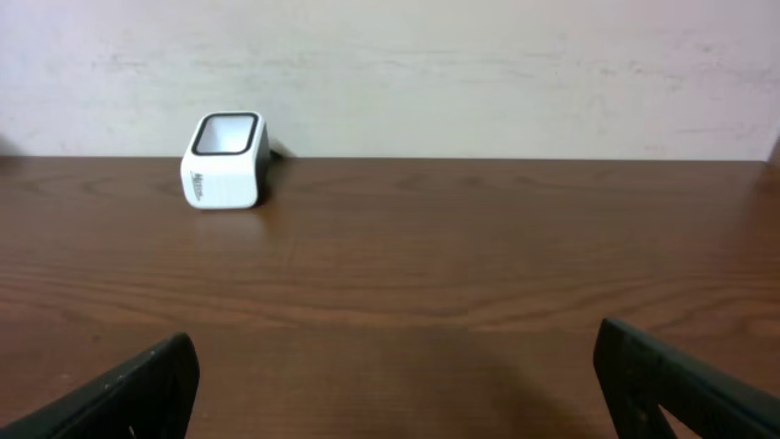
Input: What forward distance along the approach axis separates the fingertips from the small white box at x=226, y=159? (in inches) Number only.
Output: 14.6
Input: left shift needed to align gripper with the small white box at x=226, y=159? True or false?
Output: True.
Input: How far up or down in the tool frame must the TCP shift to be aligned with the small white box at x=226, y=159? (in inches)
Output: 2.2 down
